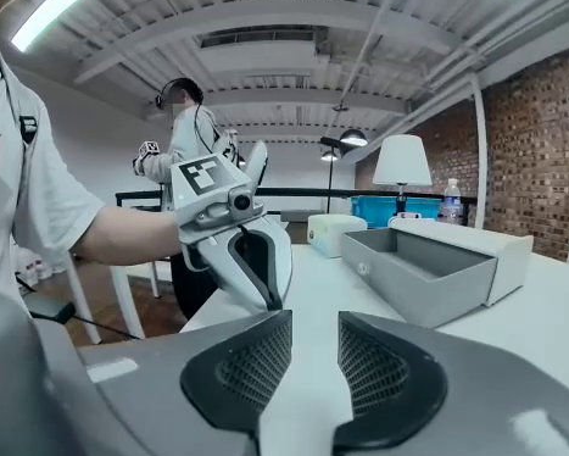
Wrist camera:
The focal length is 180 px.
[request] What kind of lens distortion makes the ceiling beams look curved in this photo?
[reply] Wide-angle (fisheye) distortion
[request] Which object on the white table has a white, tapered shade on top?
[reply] A table lamp
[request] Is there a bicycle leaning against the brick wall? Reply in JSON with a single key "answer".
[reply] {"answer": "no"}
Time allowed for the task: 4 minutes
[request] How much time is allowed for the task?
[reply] The time allowed for the task is 4 minutes.
[request] What's the range from the camera to the box at x=434, y=270? Tell me briefly.
[reply] It's roughly 0.24 m from the lens.
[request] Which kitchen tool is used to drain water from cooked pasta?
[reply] A colander
